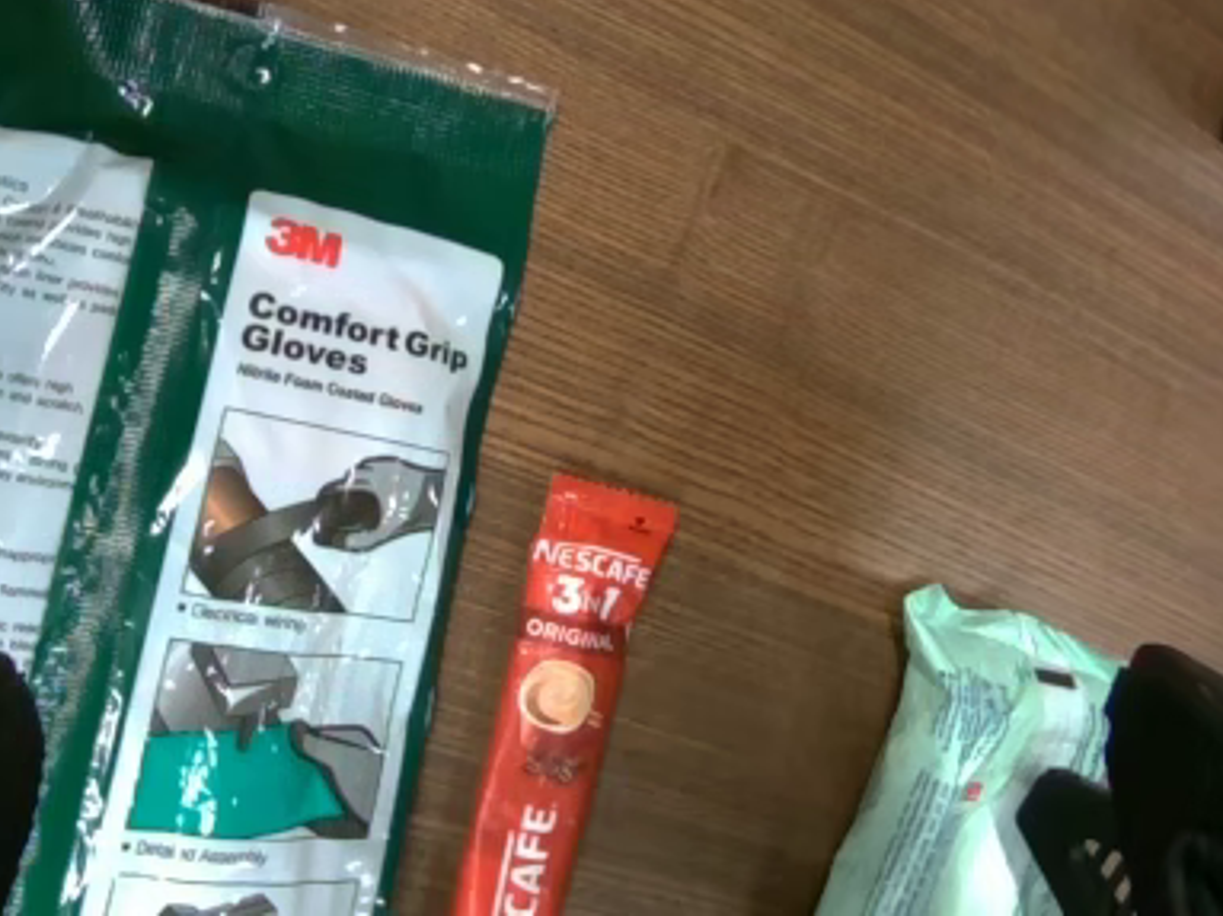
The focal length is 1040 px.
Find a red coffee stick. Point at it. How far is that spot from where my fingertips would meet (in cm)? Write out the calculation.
Where the fingertips would meet: pixel (571, 712), depth ≈ 9.5 cm
Red coffee stick: pixel (601, 534), depth ≈ 24.7 cm
Ahead = object depth − fingertip depth = 24.7 − 9.5 = 15.2 cm
Right of the fingertips ≈ 0.6 cm
Down from the fingertips ≈ 1.1 cm
Distance = √(ahead² + right² + down²) = √(15.2² + 0.6² + 1.1²) = 15.3 cm
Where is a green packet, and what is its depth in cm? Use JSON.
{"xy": [170, 282], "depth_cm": 21.2}
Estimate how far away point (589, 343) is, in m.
0.259
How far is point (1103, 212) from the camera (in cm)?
31.8
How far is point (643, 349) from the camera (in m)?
0.264
